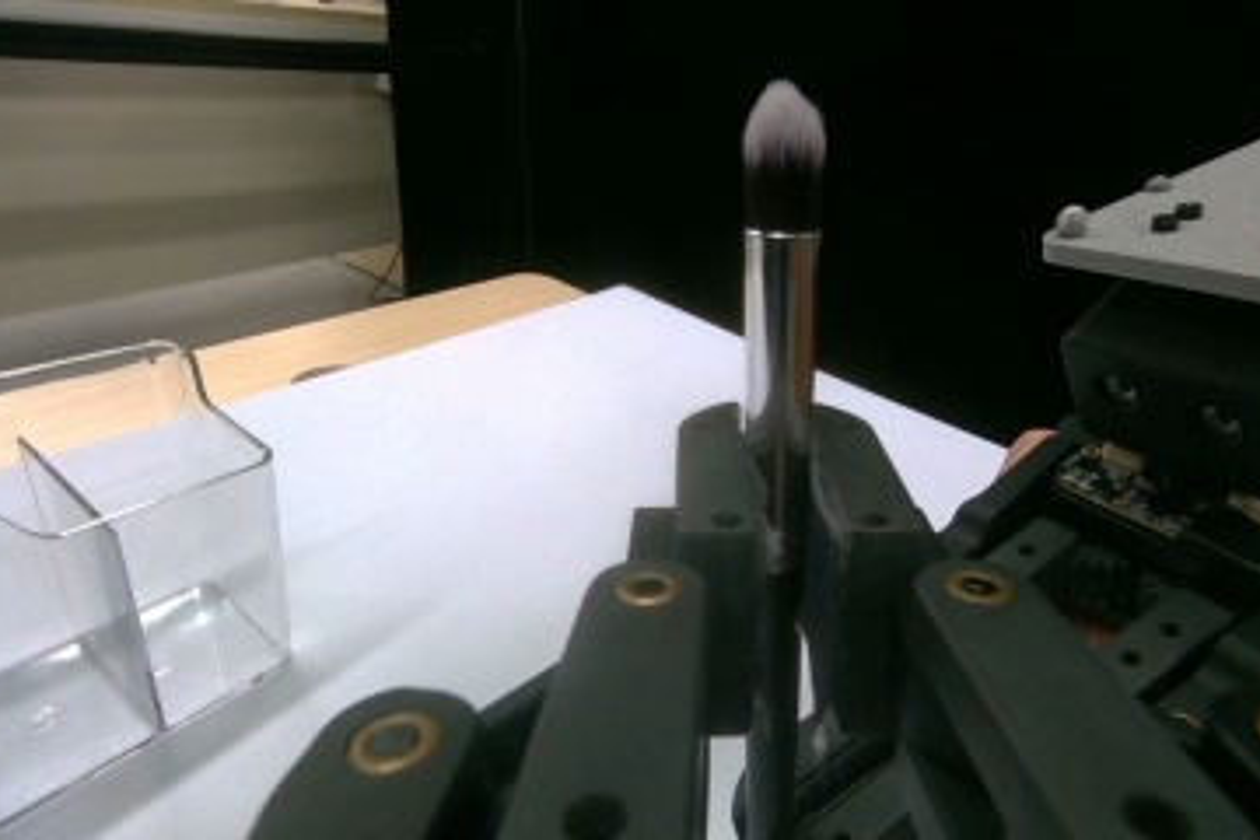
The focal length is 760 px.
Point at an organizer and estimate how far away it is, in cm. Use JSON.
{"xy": [120, 621], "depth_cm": 20.4}
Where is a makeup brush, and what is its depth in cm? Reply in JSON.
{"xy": [775, 386], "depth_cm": 9.1}
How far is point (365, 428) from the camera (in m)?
0.391
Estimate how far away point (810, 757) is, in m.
0.126
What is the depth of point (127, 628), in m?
0.206
